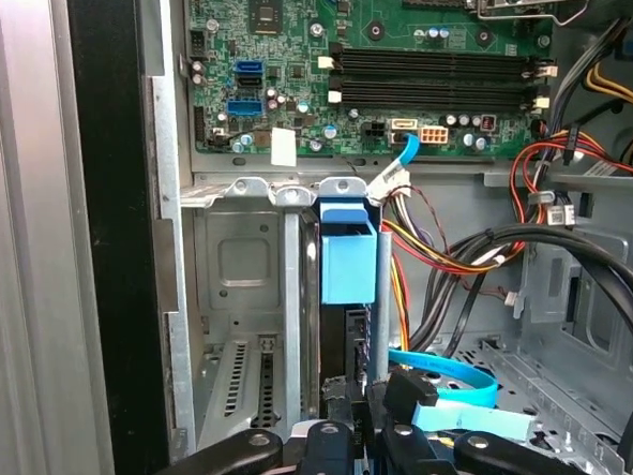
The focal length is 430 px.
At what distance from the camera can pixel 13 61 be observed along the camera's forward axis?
0.28 metres

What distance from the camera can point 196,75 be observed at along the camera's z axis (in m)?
0.27

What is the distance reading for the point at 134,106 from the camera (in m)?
0.13

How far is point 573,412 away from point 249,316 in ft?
0.72

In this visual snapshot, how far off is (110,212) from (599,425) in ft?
0.89

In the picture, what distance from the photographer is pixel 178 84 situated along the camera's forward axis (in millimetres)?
253

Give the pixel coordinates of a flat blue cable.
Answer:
(478, 395)

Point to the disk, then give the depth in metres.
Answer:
(347, 263), 0.161 metres

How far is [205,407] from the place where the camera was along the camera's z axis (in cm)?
22.8

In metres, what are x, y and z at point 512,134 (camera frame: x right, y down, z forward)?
(0.142, -0.074, 0.303)

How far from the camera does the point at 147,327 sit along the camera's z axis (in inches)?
5.48

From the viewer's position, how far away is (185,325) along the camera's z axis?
0.15 m

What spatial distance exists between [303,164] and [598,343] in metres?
0.22

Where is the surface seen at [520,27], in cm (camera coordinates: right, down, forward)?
(14.1, -14.5, 29.0)

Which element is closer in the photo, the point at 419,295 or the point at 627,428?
the point at 627,428

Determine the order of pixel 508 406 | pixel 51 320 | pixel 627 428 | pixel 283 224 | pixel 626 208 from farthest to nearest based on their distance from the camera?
1. pixel 51 320
2. pixel 508 406
3. pixel 626 208
4. pixel 627 428
5. pixel 283 224

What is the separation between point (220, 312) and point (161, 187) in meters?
0.20

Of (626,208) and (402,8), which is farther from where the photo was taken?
(402,8)

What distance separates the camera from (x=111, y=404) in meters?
0.14
